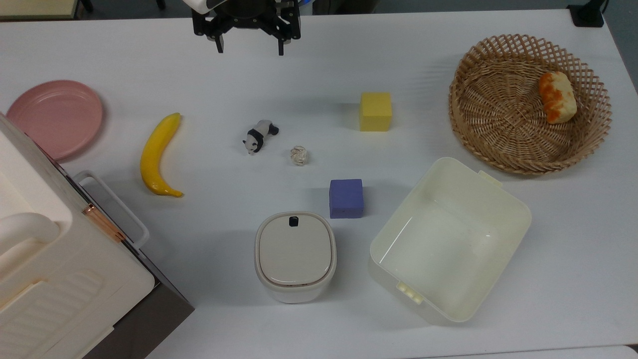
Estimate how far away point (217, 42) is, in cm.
65.8
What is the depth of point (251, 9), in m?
0.557
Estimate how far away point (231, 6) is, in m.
0.549
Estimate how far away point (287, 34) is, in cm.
64.4
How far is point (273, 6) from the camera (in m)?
0.598
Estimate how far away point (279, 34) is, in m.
0.636
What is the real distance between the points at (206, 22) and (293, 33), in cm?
12.7
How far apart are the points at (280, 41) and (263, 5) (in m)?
0.093
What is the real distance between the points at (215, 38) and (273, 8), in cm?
10.7
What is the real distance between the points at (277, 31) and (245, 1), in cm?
9.7
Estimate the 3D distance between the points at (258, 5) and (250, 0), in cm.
1.7
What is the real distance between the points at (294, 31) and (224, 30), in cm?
9.8
